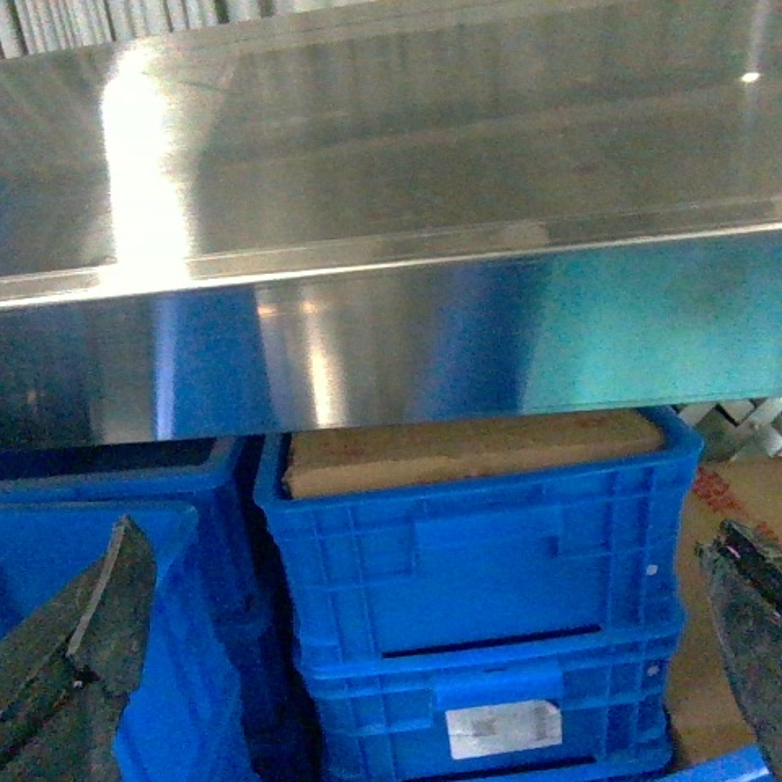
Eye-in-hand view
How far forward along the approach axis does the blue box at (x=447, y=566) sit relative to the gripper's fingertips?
278 mm.
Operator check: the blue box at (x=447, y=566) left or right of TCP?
Right.
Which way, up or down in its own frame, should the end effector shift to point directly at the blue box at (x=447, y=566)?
Down.
